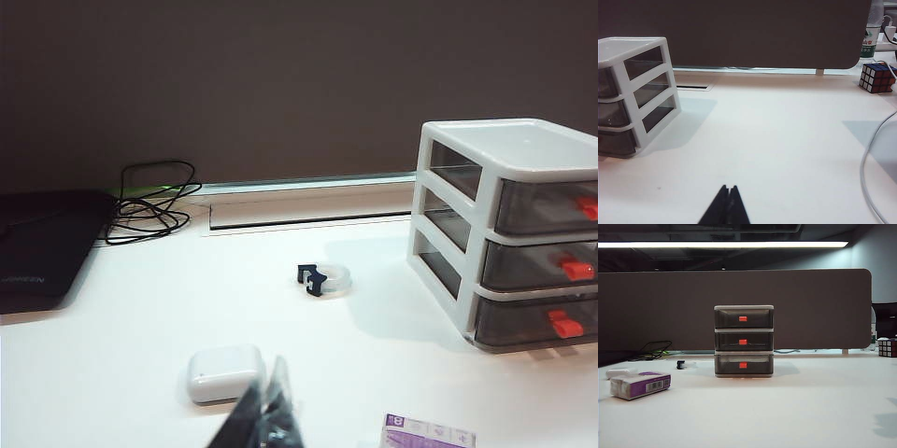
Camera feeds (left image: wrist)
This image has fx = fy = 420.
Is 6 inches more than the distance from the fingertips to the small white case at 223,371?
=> nope
